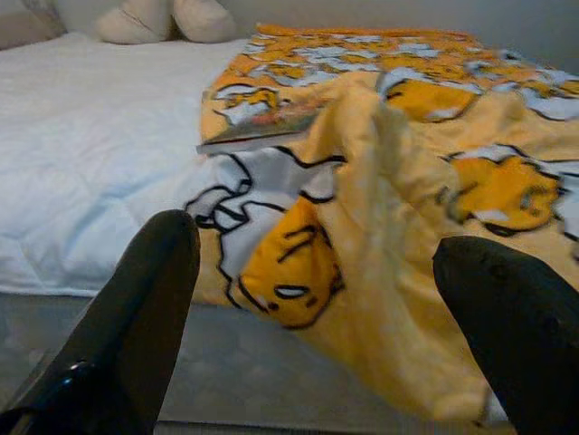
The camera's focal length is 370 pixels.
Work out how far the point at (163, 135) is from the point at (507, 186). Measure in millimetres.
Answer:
Around 459 mm.
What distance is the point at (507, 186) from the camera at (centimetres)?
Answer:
Estimated at 39.8 cm.
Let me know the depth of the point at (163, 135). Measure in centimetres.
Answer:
Depth: 54.9 cm.
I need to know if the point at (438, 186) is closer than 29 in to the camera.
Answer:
yes
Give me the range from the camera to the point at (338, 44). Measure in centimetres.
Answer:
Somewhere near 116.6 cm.
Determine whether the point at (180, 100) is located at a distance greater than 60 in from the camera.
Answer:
no
